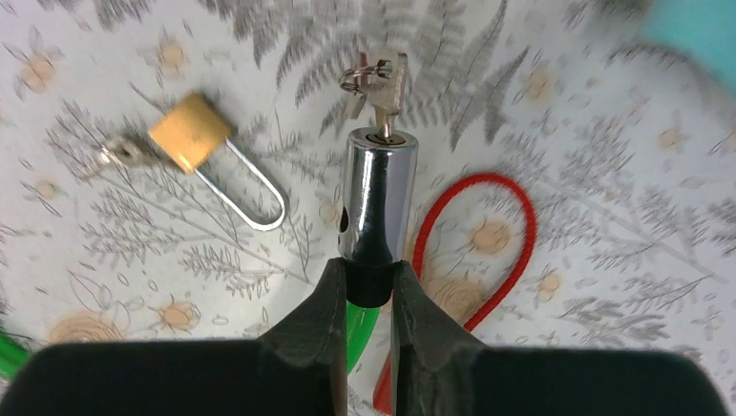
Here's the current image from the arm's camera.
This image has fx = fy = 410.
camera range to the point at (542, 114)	0.209 m
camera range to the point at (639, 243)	0.224 m
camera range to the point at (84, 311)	0.220 m
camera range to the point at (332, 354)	0.070 m
